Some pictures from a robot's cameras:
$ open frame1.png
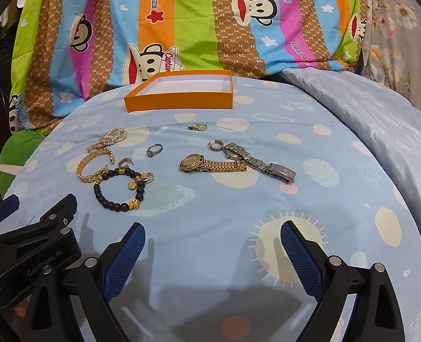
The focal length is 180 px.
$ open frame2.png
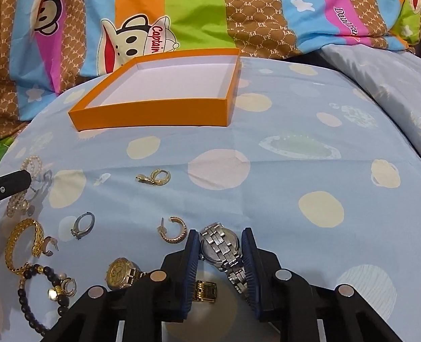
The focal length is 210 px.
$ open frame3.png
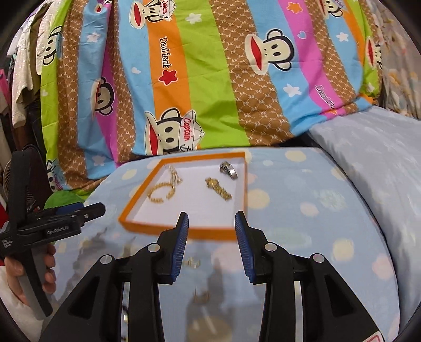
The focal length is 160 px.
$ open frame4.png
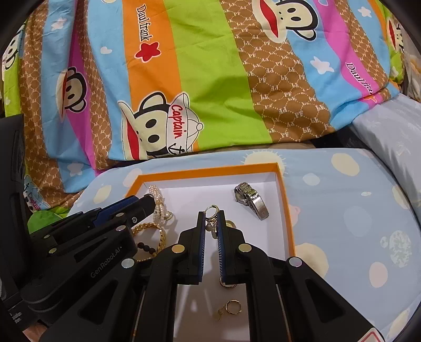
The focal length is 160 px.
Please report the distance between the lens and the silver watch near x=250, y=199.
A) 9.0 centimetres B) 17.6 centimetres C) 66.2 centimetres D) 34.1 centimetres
B
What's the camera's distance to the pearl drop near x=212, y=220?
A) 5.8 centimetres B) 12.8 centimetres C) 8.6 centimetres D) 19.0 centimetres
B
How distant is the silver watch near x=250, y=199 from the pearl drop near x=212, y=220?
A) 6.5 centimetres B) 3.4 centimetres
A
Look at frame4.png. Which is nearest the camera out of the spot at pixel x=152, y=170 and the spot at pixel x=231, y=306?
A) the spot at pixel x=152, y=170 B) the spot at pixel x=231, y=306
B
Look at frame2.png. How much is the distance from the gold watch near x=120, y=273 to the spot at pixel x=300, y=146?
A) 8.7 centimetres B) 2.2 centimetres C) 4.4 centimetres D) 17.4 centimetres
D
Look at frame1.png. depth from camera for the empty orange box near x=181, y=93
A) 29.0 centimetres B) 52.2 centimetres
A
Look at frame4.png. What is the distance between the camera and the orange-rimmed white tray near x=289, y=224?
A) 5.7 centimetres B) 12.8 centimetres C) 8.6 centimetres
B
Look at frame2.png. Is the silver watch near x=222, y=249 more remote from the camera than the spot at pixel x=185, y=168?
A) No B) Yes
A
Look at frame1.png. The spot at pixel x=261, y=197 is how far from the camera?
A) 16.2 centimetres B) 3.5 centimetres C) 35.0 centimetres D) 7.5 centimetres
A
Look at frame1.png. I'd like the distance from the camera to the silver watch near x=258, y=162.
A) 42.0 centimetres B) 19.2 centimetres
B
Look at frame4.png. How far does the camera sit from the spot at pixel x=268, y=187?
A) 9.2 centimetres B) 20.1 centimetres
B
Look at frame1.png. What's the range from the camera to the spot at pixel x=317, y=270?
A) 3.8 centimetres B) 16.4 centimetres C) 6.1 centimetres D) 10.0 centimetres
C
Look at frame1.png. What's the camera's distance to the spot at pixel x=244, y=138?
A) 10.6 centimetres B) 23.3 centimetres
B
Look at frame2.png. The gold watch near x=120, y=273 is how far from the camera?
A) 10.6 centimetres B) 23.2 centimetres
A
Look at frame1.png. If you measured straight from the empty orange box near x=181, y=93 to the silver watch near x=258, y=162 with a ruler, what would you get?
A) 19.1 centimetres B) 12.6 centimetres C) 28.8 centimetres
A
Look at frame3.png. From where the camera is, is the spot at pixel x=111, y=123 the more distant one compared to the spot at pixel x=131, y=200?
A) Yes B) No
A
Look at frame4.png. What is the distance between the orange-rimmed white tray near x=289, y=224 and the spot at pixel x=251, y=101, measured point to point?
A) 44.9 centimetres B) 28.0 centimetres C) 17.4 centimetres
B
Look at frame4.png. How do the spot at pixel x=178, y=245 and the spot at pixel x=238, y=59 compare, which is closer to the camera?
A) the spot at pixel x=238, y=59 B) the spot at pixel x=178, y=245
B
